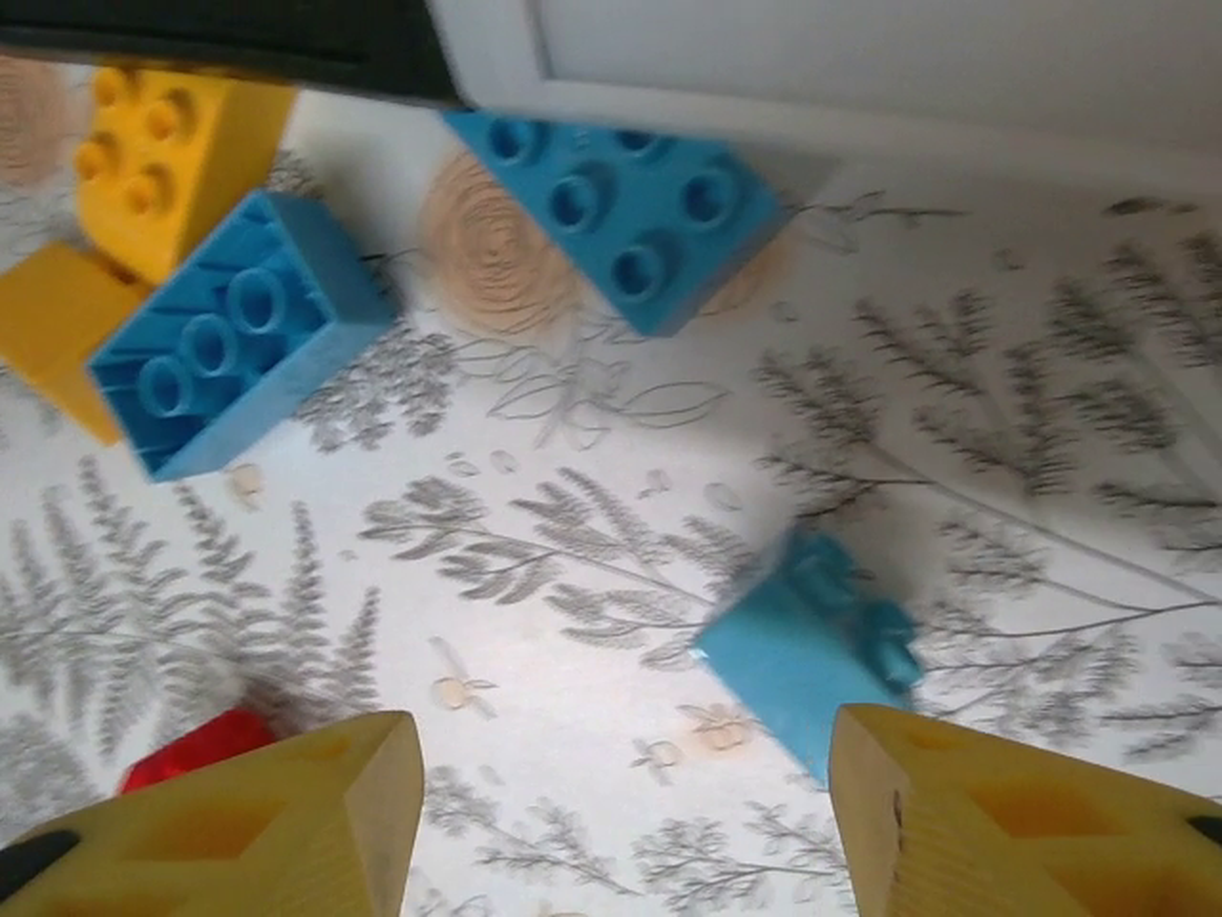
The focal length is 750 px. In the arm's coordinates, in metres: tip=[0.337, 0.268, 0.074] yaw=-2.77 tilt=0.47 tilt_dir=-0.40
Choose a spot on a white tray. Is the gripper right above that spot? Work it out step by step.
White tray: at (860, 60)
Spot straight below the gripper: (723, 603)
Offset right in the image ≈ 0.025 m
Offset up in the image ≈ 0.085 m
Image right, in the arm's axes = (cos(yaw), sin(yaw)) = (cos(-2.77), sin(-2.77)) = (-0.932, -0.363)
Image up, in the arm's axes = (-sin(yaw), cos(yaw)) = (0.363, -0.932)
Move = offset right × image right + offset up × image up = 0.025 × (-0.932, -0.363) + 0.085 × (0.363, -0.932) = (0.008, -0.088) m
Goal = tip + move = (0.337, 0.268) + (0.008, -0.088) = (0.345, 0.180) m
Distance to move = √(0.008² + (-0.088)²) = 0.088 m
Lined up (within 0.02 m)? 0.088 ≥ 0.02, so no
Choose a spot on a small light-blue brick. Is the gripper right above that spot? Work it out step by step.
Small light-blue brick: at (802, 652)
Spot straight below the gripper: (723, 603)
Offset right in the image ≈ 0.018 m
Offset up in the image ≈ 0.003 m
Image right, in the arm's axes = (cos(yaw), sin(yaw)) = (cos(-2.77), sin(-2.77)) = (-0.932, -0.363)
Image up, in the arm's axes = (-sin(yaw), cos(yaw)) = (0.363, -0.932)
Move = offset right × image right + offset up × image up = 0.018 × (-0.932, -0.363) + 0.003 × (0.363, -0.932) = (-0.016, -0.009) m
Goal = tip + move = (0.337, 0.268) + (-0.016, -0.009) = (0.321, 0.259) m
Distance to move = √((-0.016)² + (-0.009)²) = 0.018 m
Lined up (within 0.02 m)? 0.018 < 0.02, so yes
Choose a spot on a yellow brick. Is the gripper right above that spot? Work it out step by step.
Yellow brick: at (163, 153)
Spot straight below the gripper: (723, 603)
Offset right in the image ≈ -0.114 m
Offset up in the image ≈ 0.093 m
Image right, in the arm's axes = (cos(yaw), sin(yaw)) = (cos(-2.77), sin(-2.77)) = (-0.932, -0.363)
Image up, in the arm's axes = (-sin(yaw), cos(yaw)) = (0.363, -0.932)
Move = offset right × image right + offset up × image up = -0.114 × (-0.932, -0.363) + 0.093 × (0.363, -0.932) = (0.140, -0.045) m
Goal = tip + move = (0.337, 0.268) + (0.140, -0.045) = (0.477, 0.223) m
Distance to move = √(0.140² + (-0.045)²) = 0.147 m
Lined up (within 0.02 m)? 0.147 ≥ 0.02, so no
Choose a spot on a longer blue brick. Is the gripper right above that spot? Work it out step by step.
Longer blue brick: at (222, 356)
Spot straight below the gripper: (723, 603)
Offset right in the image ≈ -0.102 m
Offset up in the image ≈ 0.050 m
Image right, in the arm's axes = (cos(yaw), sin(yaw)) = (cos(-2.77), sin(-2.77)) = (-0.932, -0.363)
Image up, in the arm's axes = (-sin(yaw), cos(yaw)) = (0.363, -0.932)
Move = offset right × image right + offset up × image up = -0.102 × (-0.932, -0.363) + 0.050 × (0.363, -0.932) = (0.113, -0.010) m
Goal = tip + move = (0.337, 0.268) + (0.113, -0.010) = (0.450, 0.258) m
Distance to move = √(0.113² + (-0.010)²) = 0.113 m
Lined up (within 0.02 m)? 0.113 ≥ 0.02, so no
